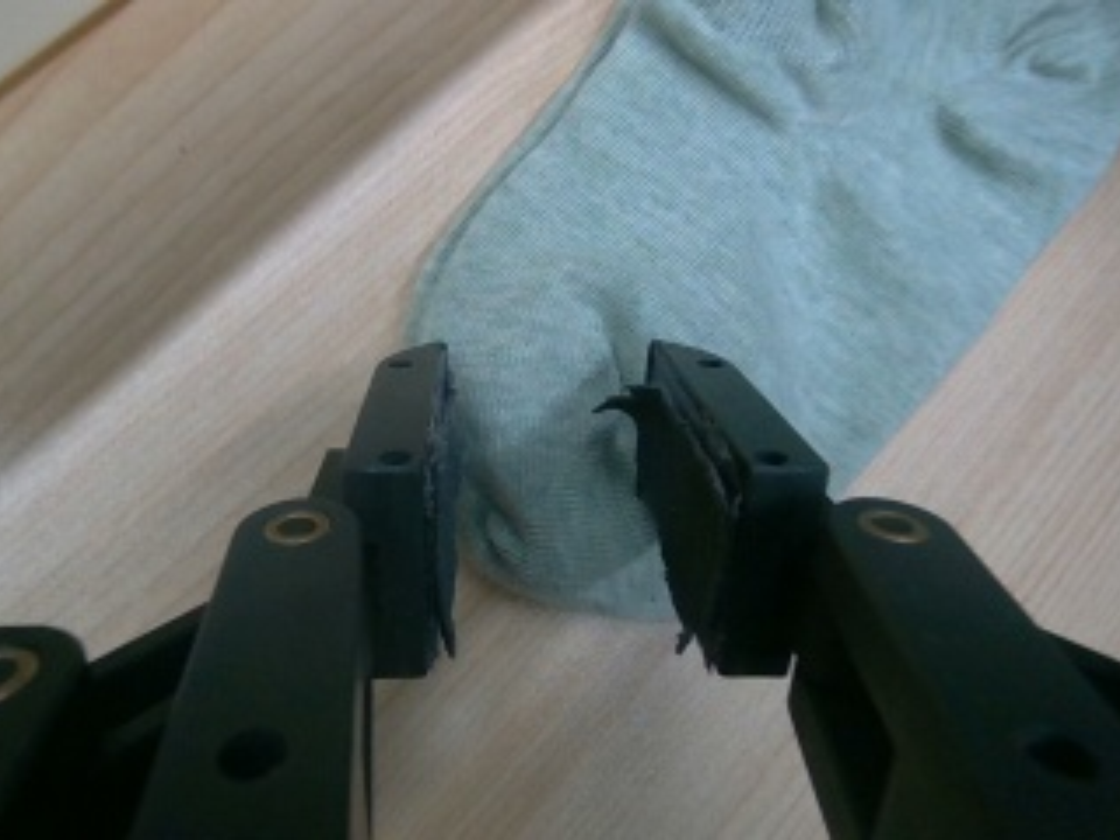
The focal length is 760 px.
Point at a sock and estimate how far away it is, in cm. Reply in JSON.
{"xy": [799, 173], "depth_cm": 13.1}
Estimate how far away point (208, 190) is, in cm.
11.8
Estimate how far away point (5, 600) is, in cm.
10.7
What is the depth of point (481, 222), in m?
0.12
